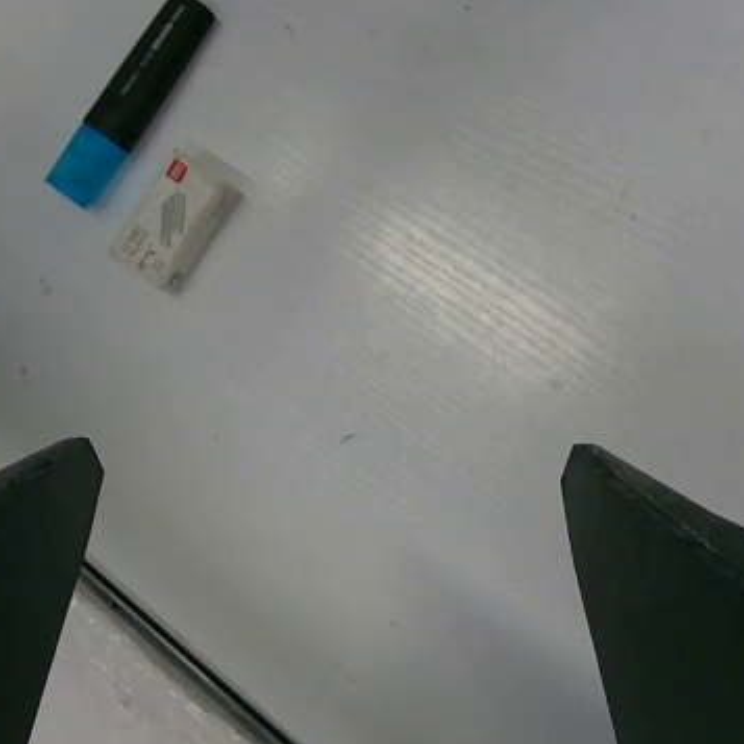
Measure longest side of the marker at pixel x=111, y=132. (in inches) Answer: about 4.0 inches
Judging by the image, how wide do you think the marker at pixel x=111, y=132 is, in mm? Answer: about 24 millimeters
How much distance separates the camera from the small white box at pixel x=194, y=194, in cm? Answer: about 34.1 centimeters
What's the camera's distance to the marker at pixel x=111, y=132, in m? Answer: about 0.360 meters
